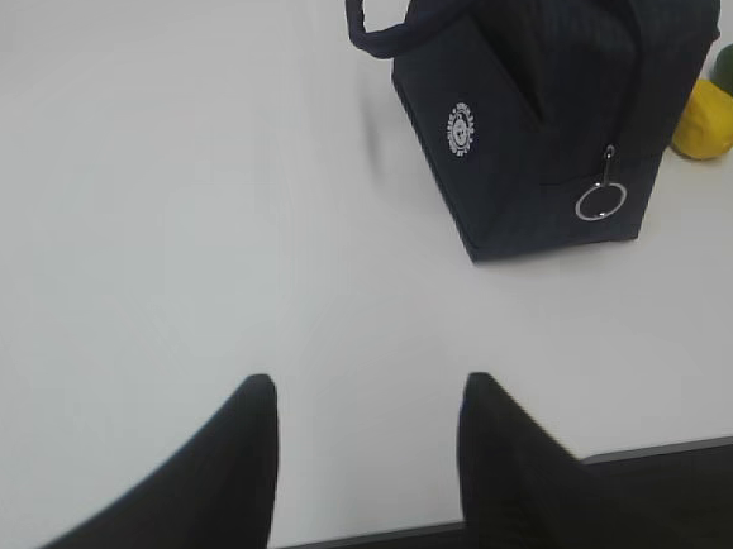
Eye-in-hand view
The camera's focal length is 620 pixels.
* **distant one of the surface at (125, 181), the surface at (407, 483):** the surface at (125, 181)
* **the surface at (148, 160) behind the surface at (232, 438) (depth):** 12.7 inches
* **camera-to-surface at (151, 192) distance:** 15.9 inches
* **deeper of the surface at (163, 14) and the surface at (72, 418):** the surface at (163, 14)
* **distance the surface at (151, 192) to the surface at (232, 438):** 13.4 inches
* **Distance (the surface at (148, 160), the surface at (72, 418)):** 6.8 inches
